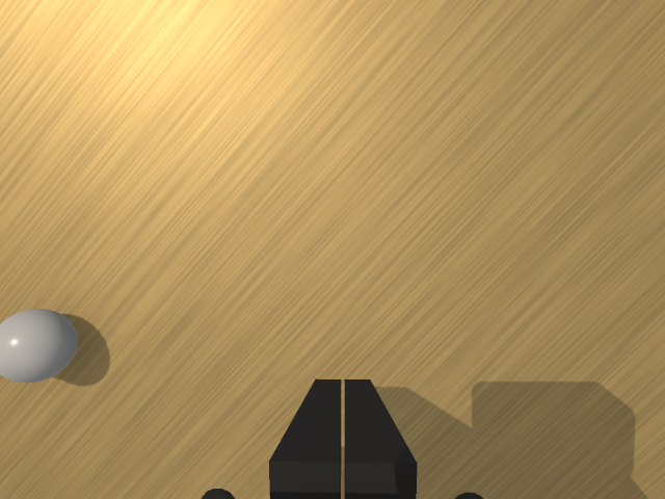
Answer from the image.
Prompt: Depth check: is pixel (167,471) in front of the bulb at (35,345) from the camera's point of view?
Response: No

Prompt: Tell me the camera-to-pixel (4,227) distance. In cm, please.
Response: 13.8 centimeters

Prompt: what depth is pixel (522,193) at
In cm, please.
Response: 13.5 centimeters

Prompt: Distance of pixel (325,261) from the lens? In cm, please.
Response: 13.9 centimeters

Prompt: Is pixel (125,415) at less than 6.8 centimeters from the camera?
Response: No

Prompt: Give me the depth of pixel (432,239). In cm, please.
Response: 13.7 centimeters

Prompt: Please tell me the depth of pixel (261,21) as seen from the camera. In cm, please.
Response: 12.9 centimeters

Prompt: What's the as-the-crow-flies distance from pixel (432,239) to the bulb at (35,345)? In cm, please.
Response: 12.8 centimeters

